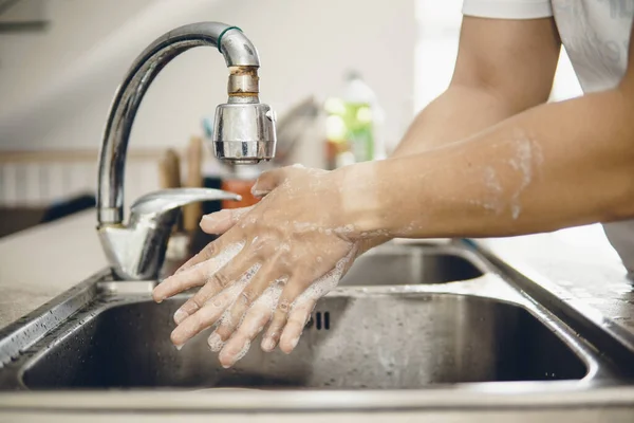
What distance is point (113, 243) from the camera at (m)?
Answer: 0.989
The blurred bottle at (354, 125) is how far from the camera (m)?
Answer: 2.148
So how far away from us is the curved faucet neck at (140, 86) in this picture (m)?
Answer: 0.956
